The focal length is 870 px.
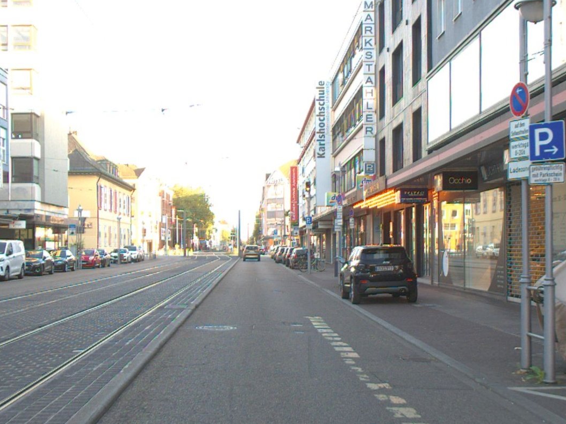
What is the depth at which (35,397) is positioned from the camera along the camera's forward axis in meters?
8.21

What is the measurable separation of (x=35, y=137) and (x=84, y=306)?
1961 inches

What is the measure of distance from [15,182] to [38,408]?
6142cm

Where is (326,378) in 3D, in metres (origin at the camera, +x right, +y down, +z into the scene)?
(0.51, 1.87, 10.18)

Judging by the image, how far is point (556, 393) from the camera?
9.14 meters

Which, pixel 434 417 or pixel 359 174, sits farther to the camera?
pixel 359 174

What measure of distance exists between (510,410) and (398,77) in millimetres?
33281

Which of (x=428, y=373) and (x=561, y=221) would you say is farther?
(x=561, y=221)

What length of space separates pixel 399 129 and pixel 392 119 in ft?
1.66

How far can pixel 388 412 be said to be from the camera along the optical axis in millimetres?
8060

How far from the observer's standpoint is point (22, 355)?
37.6 feet

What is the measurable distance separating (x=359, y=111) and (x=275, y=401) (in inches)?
1821

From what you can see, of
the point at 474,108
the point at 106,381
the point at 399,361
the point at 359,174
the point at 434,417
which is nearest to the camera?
the point at 434,417

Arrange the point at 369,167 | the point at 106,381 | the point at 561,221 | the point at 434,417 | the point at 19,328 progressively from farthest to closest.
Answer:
1. the point at 369,167
2. the point at 561,221
3. the point at 19,328
4. the point at 106,381
5. the point at 434,417

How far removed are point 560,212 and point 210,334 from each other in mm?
8600

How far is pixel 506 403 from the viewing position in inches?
341

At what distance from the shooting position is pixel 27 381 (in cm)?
926

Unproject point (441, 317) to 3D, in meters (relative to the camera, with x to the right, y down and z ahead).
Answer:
(3.39, 2.16, 18.56)

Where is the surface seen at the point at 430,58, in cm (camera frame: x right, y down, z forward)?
(548, -542, 3249)

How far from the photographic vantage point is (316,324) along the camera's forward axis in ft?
56.7

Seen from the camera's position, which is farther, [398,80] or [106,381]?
[398,80]

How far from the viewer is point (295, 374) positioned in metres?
10.4

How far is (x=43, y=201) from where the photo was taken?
67.9 metres
